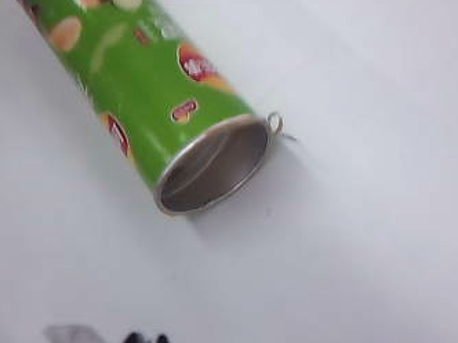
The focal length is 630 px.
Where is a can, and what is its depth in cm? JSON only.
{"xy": [174, 116], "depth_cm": 30.0}
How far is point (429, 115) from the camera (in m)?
0.341
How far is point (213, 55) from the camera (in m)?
0.397
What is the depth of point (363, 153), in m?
0.343
